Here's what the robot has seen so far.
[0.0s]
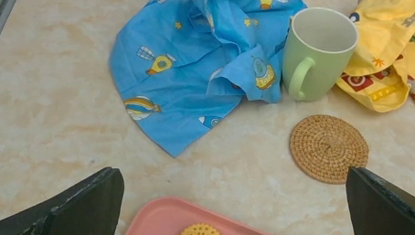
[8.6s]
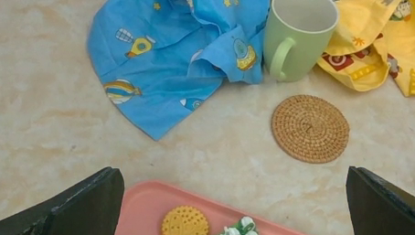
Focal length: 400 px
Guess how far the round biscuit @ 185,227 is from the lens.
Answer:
0.393 m
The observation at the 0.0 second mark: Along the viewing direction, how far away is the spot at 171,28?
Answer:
0.554 m
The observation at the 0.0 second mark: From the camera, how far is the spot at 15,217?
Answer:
0.100 m
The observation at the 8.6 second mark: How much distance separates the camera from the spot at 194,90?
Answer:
0.498 m
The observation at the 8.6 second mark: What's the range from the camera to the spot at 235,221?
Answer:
0.407 m
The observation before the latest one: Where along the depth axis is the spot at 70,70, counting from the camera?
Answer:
0.535 m
